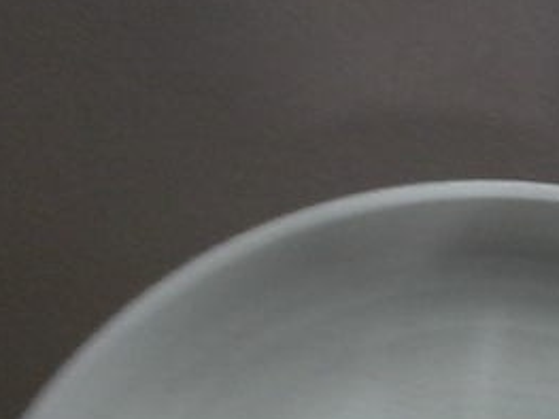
So how far away from us is the surface at 468,347 in this picture? Measure in inches. A rough figure will do.
=> Approximately 8 inches.
So how far away from us is the surface at 462,96 in this picture? Measure in inches. A rough figure will do.
=> Approximately 9 inches.
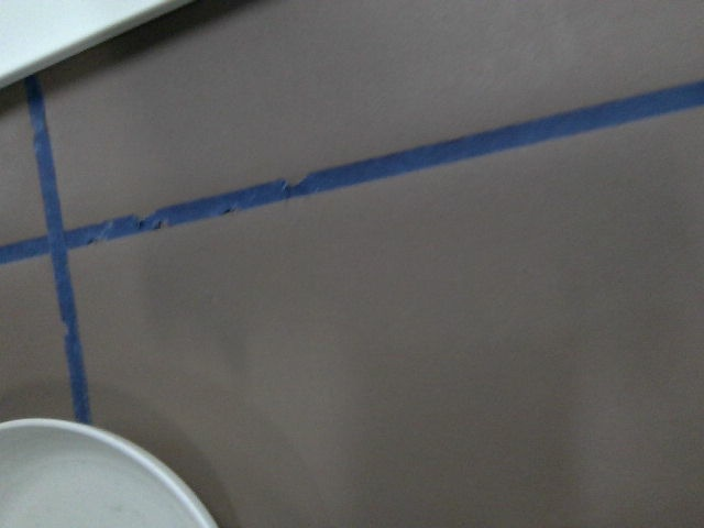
So how far away from us is the surface at 661,36 in this picture? Measure in inches. A rough figure will do.
=> Approximately 8 inches.
So how far away from us is the surface at 87,85 in this picture? Measure in inches. A rough figure will do.
=> Approximately 10 inches.
